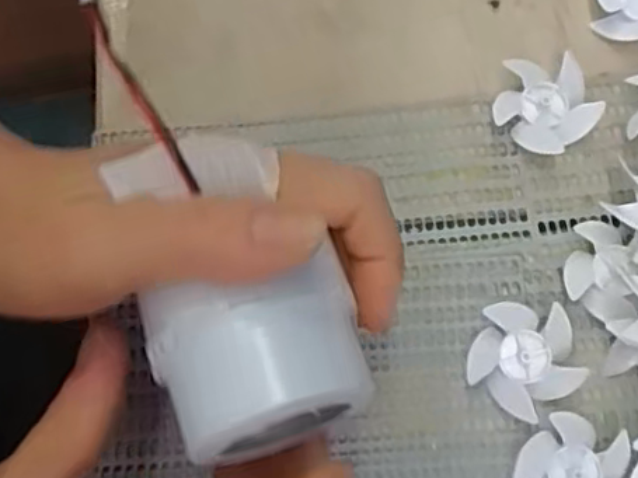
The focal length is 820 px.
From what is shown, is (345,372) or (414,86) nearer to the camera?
(345,372)

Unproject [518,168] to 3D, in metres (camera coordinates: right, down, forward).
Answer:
(0.077, -0.027, 0.308)

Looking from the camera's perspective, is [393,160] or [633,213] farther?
[393,160]

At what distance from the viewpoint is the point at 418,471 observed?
29.3 cm

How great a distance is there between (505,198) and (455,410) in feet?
0.262

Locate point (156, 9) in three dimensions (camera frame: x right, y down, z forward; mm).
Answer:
(-65, -92, 323)

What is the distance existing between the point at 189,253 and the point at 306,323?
33 mm

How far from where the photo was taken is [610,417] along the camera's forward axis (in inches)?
11.51

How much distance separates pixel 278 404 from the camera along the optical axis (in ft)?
0.627

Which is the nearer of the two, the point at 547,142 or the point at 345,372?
the point at 345,372

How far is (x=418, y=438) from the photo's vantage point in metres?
0.295

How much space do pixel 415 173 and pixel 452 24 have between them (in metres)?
0.064

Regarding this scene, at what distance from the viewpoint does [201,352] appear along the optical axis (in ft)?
0.651

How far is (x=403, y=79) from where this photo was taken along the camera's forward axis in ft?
1.040

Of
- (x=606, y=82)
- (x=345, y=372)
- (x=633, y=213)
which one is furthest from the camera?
(x=606, y=82)

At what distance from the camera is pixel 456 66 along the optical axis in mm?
315

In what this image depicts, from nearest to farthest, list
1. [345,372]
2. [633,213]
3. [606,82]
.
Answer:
[345,372], [633,213], [606,82]

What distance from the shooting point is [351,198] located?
0.217 m

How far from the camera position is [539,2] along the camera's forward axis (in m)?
0.316

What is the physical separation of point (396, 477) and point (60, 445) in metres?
0.119

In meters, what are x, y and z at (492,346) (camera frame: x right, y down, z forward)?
(0.061, 0.037, 0.288)

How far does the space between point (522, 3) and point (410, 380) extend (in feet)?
0.504

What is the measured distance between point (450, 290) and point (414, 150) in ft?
0.182
